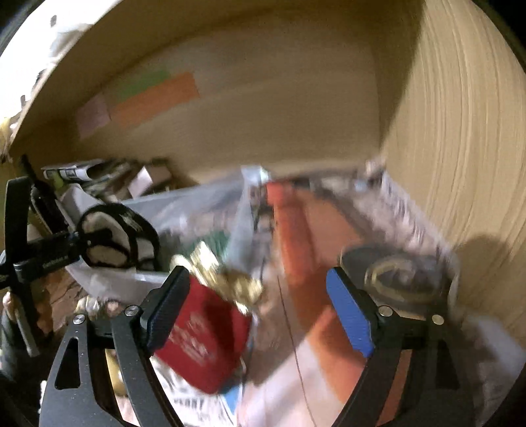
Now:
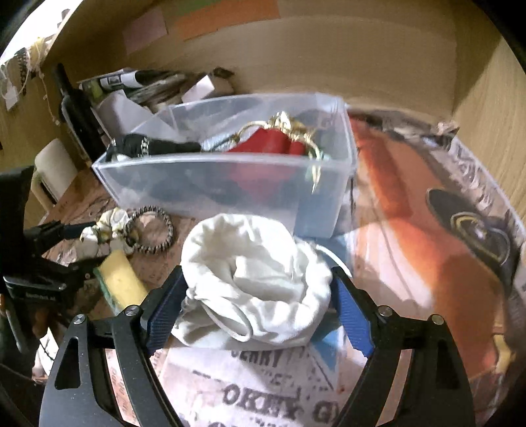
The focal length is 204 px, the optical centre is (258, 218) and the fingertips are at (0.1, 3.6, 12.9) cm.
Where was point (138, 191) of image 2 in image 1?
[100, 285]
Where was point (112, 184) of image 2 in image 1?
[80, 277]
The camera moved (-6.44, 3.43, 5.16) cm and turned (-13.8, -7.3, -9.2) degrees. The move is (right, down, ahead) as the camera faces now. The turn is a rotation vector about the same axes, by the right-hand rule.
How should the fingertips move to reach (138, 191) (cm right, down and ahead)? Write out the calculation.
In image 1: (100, 285)
Lens distortion: too large to triangulate
Depth ≈ 18.6 cm
Right of the camera ≈ -12.7 cm
Down from the camera ≈ -2.8 cm
Offset = (right, down, depth) - fingertips = (-12.7, -2.8, 18.6) - (0.1, 3.6, 12.9) = (-12.8, -6.4, 5.7) cm
Is that point where the fingertips would close? no
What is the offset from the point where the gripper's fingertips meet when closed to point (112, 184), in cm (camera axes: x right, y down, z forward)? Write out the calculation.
In image 1: (80, 277)
Lens distortion: too large to triangulate
Depth ≈ 19.0 cm
Right of the camera ≈ -17.1 cm
Down from the camera ≈ -4.0 cm
Offset = (right, down, depth) - fingertips = (-17.1, -4.0, 19.0) - (0.1, 3.6, 12.9) = (-17.2, -7.6, 6.1) cm
Is that point where the fingertips would close? no
